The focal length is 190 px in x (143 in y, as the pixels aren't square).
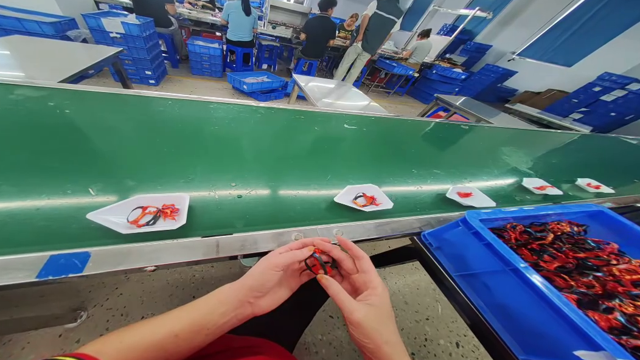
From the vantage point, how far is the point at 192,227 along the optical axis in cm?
29.3

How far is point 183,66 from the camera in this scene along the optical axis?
213.8cm

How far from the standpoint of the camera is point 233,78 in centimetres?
193.4

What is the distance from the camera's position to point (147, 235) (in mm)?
262

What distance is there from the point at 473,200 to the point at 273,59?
3875 mm

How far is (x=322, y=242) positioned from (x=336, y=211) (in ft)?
0.544

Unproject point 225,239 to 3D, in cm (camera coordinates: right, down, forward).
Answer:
(-15.4, 12.9, 29.2)

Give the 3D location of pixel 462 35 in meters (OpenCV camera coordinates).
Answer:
(3.243, -4.490, 4.973)

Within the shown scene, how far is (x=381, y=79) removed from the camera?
3.876 meters

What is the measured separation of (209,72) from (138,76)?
815 millimetres

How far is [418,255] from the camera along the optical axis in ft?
1.544

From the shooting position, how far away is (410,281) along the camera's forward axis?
1188 millimetres

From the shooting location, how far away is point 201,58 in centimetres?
194.4

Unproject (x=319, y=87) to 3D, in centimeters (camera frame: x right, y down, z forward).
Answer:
(-2.6, -201.7, 309.3)

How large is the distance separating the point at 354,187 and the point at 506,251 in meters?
0.246

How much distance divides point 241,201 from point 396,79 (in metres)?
4.797

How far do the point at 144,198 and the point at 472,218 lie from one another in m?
0.548

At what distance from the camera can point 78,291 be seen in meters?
0.657
